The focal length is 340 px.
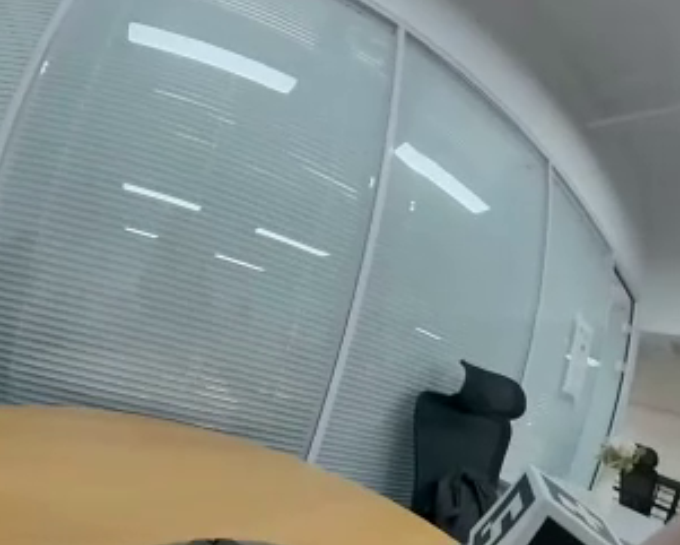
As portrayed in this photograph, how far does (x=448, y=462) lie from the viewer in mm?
1153

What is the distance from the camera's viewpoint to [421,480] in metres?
1.06

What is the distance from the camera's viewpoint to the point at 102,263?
722 mm

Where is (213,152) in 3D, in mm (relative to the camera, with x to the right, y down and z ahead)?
(-326, -347, 926)

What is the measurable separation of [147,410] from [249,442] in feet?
0.95

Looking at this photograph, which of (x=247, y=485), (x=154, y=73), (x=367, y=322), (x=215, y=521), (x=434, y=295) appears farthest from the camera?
(x=434, y=295)

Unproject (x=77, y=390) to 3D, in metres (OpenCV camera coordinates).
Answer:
(-0.637, 0.266, 0.637)

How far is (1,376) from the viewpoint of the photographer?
0.53 m

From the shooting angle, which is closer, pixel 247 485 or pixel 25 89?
pixel 247 485

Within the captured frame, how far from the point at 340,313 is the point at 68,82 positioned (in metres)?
1.03

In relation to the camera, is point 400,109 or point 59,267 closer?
point 59,267

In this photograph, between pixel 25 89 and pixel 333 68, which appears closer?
pixel 25 89

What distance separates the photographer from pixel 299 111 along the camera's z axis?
109.7 cm

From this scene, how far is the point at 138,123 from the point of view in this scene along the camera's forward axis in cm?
82.2

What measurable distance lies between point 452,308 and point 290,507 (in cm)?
106.8

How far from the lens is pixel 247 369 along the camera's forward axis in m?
0.90

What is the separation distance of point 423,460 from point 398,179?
0.96 meters

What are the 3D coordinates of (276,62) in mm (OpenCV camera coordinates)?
(-156, -683, 1083)

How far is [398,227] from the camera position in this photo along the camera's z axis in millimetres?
1252

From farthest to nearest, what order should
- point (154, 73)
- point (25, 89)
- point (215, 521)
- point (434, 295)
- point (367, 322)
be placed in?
point (434, 295), point (367, 322), point (154, 73), point (25, 89), point (215, 521)

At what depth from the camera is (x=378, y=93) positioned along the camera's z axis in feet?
4.24

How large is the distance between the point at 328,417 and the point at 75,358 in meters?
0.77

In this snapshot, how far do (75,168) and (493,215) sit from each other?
5.142 ft
